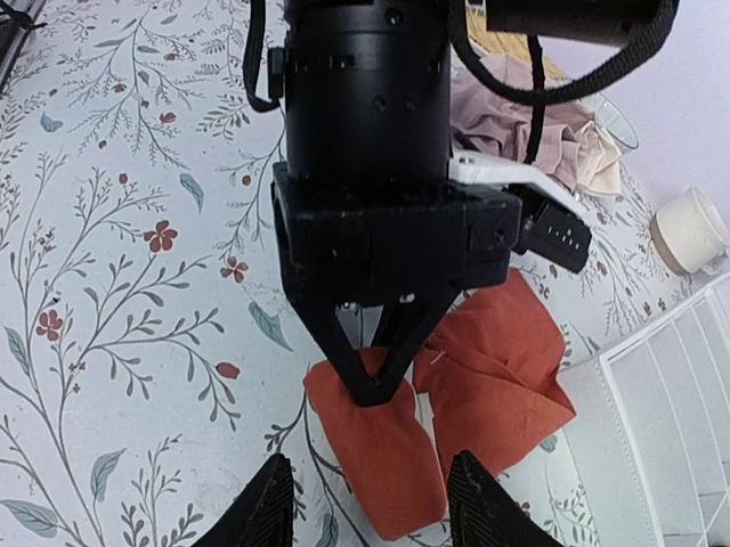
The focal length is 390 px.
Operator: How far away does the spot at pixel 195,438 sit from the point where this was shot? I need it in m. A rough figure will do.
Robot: 0.15 metres from the camera.
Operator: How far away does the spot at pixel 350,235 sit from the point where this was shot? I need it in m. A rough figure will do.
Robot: 0.09 metres from the camera.
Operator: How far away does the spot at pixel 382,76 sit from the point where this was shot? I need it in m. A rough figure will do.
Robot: 0.10 metres from the camera.
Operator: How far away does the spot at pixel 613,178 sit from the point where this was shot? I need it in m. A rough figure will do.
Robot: 0.32 metres from the camera.
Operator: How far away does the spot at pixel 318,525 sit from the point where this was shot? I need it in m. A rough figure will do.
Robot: 0.15 metres from the camera.
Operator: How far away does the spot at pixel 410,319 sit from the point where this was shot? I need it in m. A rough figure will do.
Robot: 0.15 metres from the camera.
